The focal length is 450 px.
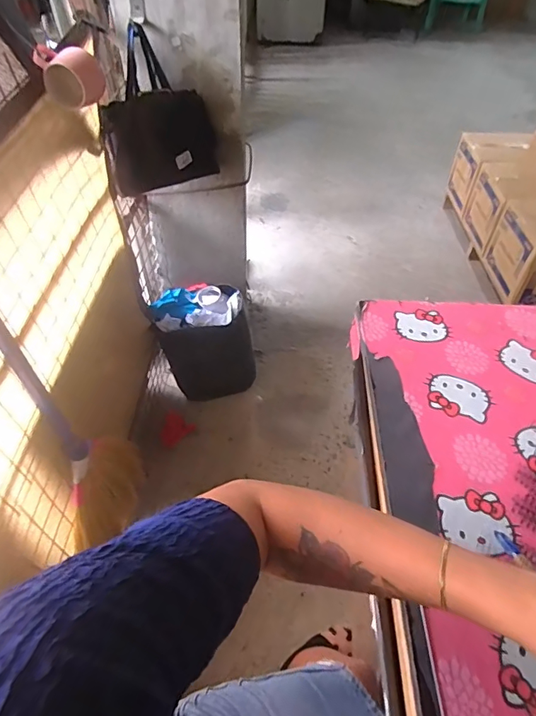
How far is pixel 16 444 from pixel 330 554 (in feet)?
2.11

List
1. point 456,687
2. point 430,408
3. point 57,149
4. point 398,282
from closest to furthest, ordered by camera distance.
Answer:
point 456,687, point 430,408, point 57,149, point 398,282

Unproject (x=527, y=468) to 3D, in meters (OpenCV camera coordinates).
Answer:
(0.318, 0.135, 0.557)

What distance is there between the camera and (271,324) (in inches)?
85.13

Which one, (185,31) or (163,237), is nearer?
(185,31)

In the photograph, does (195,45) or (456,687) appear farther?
(195,45)

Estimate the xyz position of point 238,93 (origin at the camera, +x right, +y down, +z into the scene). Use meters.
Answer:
(-0.078, -0.708, 1.217)

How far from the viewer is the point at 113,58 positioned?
1.22 meters

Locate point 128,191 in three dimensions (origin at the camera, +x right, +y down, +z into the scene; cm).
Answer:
(-37.5, -44.6, 122.1)

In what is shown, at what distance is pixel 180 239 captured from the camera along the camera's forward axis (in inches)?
59.84

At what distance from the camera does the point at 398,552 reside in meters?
0.33

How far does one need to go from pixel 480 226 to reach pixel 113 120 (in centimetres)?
185.9

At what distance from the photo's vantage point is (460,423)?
0.60 meters

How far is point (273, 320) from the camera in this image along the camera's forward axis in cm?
217.0

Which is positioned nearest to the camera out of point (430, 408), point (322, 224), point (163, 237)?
point (430, 408)

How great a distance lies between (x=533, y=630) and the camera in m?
0.28

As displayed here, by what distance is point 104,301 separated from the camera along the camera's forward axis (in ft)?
3.96

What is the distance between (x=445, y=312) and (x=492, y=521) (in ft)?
1.16

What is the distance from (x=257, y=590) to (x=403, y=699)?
91.0cm

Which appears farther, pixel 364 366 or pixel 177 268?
pixel 177 268

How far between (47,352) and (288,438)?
0.96 metres

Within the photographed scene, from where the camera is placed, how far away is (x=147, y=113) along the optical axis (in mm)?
1089

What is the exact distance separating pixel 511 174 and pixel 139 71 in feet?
6.15
